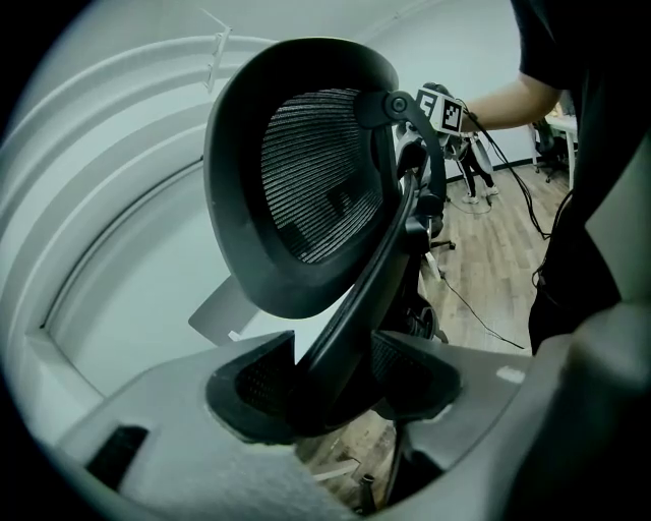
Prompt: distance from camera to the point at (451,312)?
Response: 87.1 cm.

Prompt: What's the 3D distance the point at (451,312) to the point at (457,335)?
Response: 17.1 cm.

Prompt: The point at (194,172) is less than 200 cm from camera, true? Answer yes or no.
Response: Yes.

